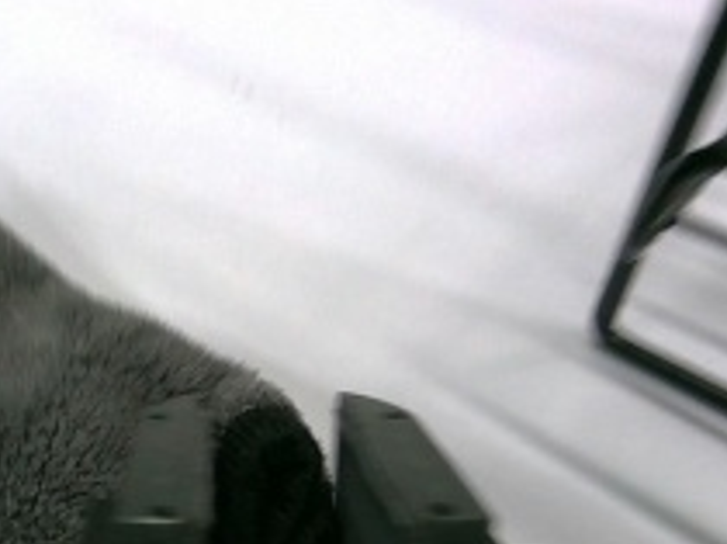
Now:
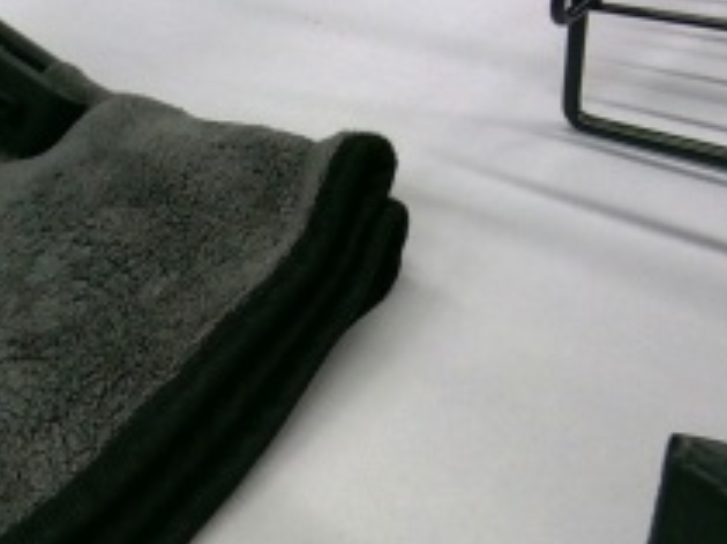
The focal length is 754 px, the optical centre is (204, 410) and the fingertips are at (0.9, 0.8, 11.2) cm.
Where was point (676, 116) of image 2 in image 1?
out of view
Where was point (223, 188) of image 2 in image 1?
[87, 450]
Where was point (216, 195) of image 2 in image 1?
[74, 466]
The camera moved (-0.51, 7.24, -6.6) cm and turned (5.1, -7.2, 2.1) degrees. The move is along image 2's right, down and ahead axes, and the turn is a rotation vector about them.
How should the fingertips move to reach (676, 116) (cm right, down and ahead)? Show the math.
Same point in image 1: out of view, so can't triangulate
Depth by eye ≈ 19.3 cm
Right of the camera = (x - centre x) * depth / focal length = (676 - 204) * 19.3 / 754 = 12.1 cm
Down from the camera = (y - centre y) * depth / focal length = (116 - 410) * 19.3 / 754 = -7.5 cm
Offset = (right, down, depth) - fingertips = (12.1, -7.5, 19.3) - (0.9, 0.8, 11.2) = (11.2, -8.3, 8.1) cm
Between the fingers? no
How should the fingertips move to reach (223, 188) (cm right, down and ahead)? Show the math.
Same point in image 1: (87, 450)
Lens distortion: small
Without the rotation = (87, 450) rotated by (-5.1, 7.2, -2.1) degrees = (185, 520)
Shift in y = 520 - 188 = 332 px
Pixels from centre = 520 - 410 = 110 px
Depth = (focal length * move down - pixels from centre * move ahead) / shift = (754 * 7.24 - 110 * (-6.6)) / 332 = (5458.96 - (-726)) / 332 = 6184.96 / 332 = 18.6 cm
Right of the camera = (x - centre x) * depth / focal length = (223 - 204) * 18.6 / 754 = 0.5 cm
Down from the camera = (y - centre y) * depth / focal length = (188 - 410) * 18.6 / 754 = -5.5 cm
Offset = (right, down, depth) - fingertips = (0.5, -5.5, 18.6) - (0.9, 0.8, 11.2) = (-0.4, -6.3, 7.4) cm
Between the fingers? no
